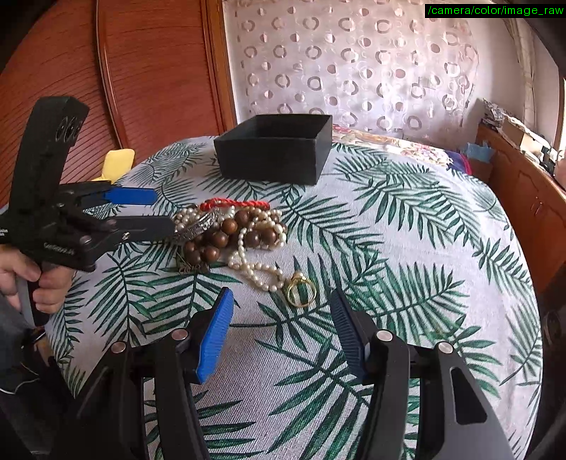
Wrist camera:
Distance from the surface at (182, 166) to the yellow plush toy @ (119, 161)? 0.412 metres
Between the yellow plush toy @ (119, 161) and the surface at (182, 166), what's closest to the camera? the surface at (182, 166)
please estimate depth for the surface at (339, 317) 0.098 metres
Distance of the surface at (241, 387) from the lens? 0.105 metres
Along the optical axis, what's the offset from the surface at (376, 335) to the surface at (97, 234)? 0.022 metres
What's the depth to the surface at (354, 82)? 1.487 metres
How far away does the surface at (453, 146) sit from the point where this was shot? 1.428 metres
